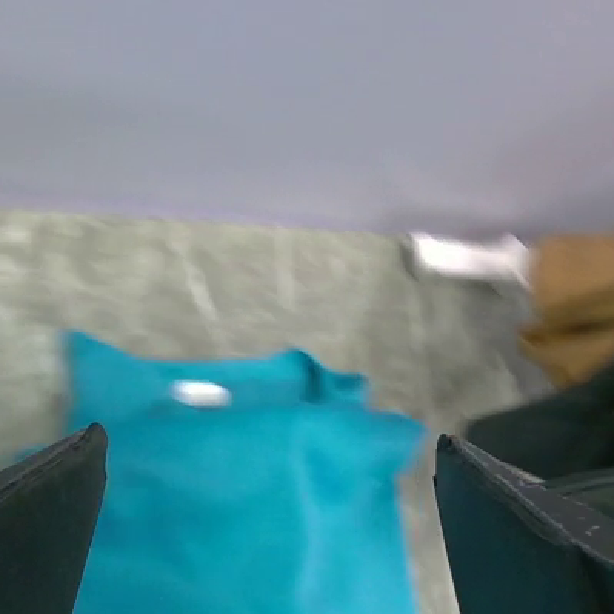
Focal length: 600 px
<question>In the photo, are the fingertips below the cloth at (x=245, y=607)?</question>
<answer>No.</answer>
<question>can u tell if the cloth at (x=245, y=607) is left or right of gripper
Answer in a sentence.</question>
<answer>In this image, the cloth at (x=245, y=607) sits on the gripper's left.</answer>
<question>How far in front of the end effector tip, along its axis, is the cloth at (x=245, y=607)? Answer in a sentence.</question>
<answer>In the pointing direction, the distance still to close between the jaws and the cloth at (x=245, y=607) is 0.4 inches.</answer>
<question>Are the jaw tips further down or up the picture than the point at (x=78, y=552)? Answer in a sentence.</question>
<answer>In the picture, the jaw tips appear further up.</answer>
